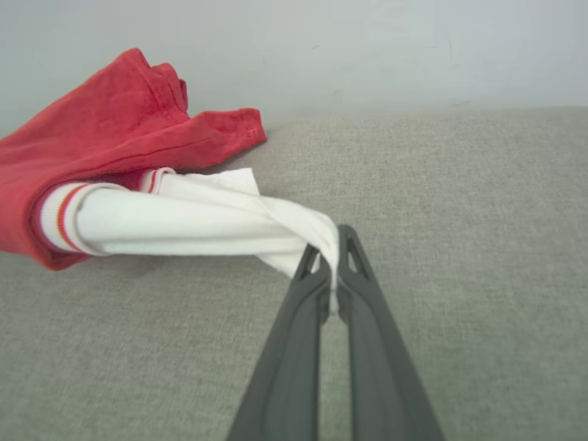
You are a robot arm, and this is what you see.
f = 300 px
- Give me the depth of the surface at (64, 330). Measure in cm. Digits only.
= 17.1
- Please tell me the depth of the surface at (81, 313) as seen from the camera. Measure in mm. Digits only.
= 175
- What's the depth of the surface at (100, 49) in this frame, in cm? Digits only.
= 41.4
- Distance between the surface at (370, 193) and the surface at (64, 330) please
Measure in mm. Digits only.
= 190
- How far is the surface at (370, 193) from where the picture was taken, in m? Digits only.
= 0.192
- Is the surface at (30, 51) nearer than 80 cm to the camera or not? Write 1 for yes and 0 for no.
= 1
